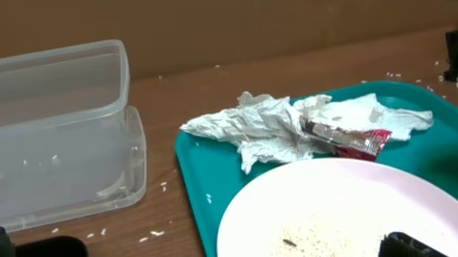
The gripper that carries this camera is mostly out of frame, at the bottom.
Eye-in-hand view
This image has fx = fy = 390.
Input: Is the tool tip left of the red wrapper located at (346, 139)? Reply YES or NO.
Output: YES
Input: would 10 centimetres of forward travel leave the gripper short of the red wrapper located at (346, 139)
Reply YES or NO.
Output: YES
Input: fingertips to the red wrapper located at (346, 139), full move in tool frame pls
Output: right by 13.6 centimetres, down by 10.4 centimetres, forward by 23.3 centimetres
